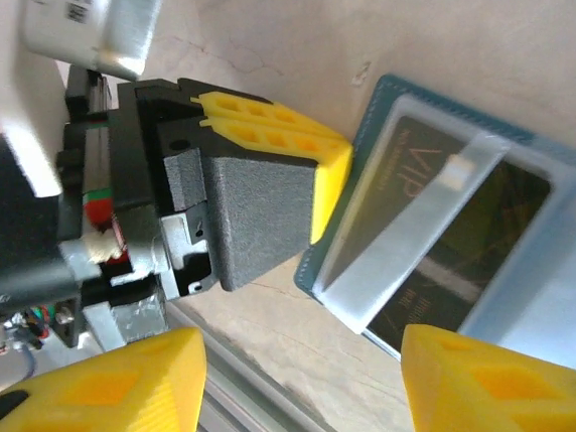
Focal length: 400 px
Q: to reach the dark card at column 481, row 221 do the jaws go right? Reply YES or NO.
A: YES.
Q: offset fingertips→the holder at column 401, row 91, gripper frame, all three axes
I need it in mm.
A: 37 millimetres to the right, 43 millimetres up, 81 millimetres forward.
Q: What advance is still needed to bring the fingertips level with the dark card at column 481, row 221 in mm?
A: Approx. 47 millimetres.
